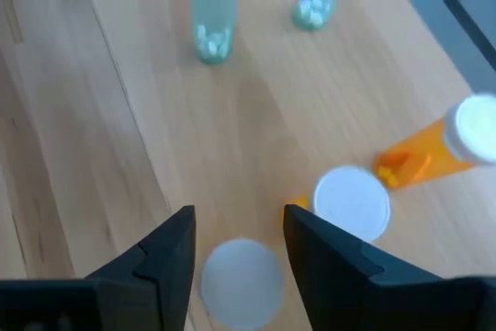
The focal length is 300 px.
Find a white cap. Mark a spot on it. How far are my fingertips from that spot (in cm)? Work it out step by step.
Where the fingertips would meet: at (244, 216), depth ≈ 10.9 cm
White cap: at (350, 196), depth ≈ 10.1 cm
Forward = object depth − fingertip depth = 10.1 − 10.9 = -0.8 cm
Right of the fingertips ≈ 3.5 cm
Down from the fingertips ≈ -0.8 cm
Distance = √(forward² + right² + down²) = √((-0.8)² + 3.5² + (-0.8)²) = 3.7 cm
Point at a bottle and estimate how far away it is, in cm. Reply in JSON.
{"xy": [213, 13], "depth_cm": 14.6}
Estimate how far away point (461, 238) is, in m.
0.159
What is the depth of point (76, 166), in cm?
31.5
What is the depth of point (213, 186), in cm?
16.2
